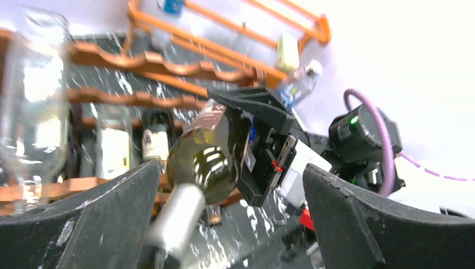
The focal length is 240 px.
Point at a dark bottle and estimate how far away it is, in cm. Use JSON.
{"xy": [205, 162], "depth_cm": 20.7}
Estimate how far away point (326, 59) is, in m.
0.81
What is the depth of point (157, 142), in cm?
52.3
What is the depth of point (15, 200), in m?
0.24
